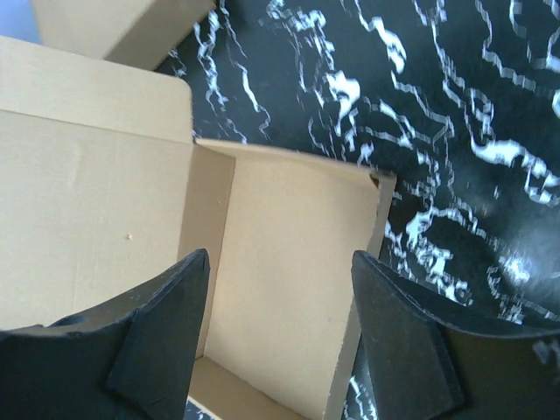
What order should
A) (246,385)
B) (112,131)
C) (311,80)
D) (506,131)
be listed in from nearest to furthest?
1. (506,131)
2. (112,131)
3. (311,80)
4. (246,385)

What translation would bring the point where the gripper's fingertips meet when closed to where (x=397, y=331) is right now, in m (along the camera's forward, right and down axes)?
(-0.058, 0.032, 0.012)

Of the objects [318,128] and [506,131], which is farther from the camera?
[318,128]

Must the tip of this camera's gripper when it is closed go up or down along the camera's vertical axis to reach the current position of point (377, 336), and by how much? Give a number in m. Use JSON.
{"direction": "down", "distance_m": 0.021}

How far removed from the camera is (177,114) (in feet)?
1.009

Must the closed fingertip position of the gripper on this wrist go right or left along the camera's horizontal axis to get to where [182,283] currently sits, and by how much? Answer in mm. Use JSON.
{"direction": "left", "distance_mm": 31}

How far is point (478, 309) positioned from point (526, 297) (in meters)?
0.033

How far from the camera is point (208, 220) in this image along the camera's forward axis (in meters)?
0.371

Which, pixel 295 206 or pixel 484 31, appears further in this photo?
pixel 295 206

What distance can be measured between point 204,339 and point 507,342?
1.341ft

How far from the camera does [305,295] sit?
1.115ft

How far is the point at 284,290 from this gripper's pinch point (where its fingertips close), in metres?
0.212

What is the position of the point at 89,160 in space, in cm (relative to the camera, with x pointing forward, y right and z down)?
(30.7, -17.5, -4.8)

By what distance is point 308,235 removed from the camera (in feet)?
1.103

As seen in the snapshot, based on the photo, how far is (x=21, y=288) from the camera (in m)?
0.299

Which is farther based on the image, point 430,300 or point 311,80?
point 311,80

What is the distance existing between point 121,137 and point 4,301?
175 mm

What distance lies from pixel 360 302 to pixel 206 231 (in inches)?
10.38

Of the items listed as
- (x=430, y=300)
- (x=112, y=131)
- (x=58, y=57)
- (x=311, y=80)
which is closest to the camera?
(x=430, y=300)

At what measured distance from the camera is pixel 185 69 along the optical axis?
16.57 inches

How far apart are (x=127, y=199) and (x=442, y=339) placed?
12.47 inches

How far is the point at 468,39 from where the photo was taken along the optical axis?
260mm

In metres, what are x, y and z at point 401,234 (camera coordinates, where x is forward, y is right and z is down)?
(0.292, 0.100, 0.018)

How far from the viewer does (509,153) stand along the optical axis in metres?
0.249

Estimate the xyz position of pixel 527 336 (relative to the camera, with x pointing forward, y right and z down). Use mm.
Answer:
(43, 31, 16)

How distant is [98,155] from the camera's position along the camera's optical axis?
309mm

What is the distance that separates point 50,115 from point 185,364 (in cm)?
27.1
